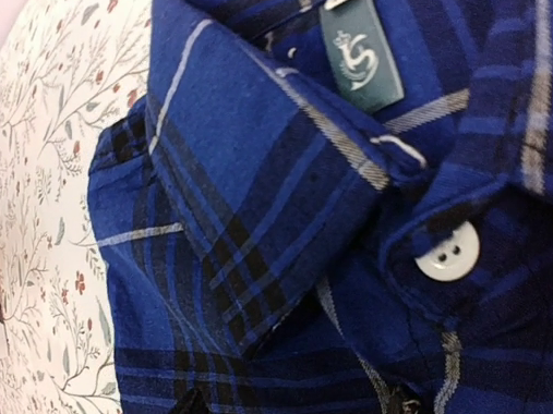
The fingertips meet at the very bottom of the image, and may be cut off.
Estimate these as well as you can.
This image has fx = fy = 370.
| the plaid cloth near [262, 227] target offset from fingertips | Left: 1 centimeter, then up: 5 centimeters, then forward: 1 centimeter. |
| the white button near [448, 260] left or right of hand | Right. |
